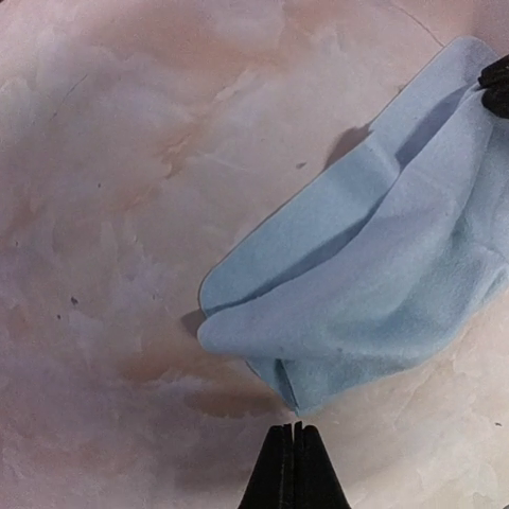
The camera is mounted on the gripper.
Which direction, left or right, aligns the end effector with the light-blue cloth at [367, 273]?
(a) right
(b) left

a

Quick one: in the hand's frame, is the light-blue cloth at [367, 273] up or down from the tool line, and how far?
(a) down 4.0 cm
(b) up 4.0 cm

b

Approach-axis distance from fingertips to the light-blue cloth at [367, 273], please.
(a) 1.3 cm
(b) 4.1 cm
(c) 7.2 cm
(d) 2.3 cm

d

